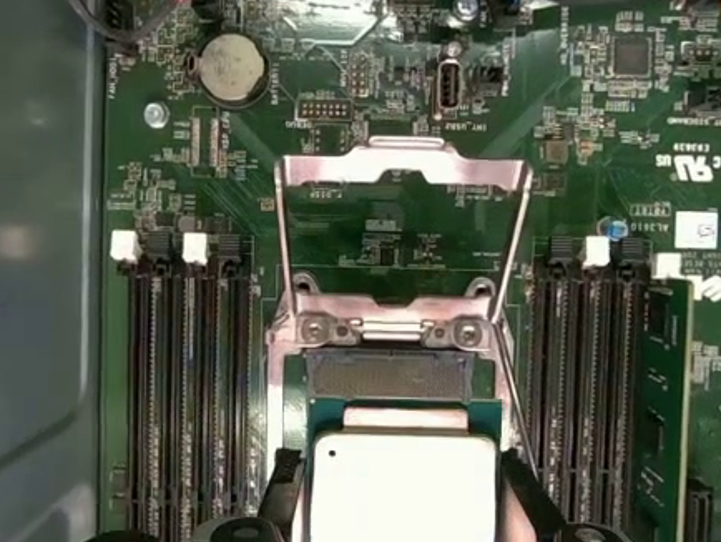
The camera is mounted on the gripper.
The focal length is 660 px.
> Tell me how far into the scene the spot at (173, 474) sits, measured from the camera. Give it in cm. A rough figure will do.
21 centimeters
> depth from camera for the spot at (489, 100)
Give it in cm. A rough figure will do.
20 centimeters
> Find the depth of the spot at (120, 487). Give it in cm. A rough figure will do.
21 centimeters
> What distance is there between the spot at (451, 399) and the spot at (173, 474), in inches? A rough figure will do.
4 inches
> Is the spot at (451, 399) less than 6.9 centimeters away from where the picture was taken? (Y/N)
N
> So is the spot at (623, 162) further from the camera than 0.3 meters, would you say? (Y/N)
N
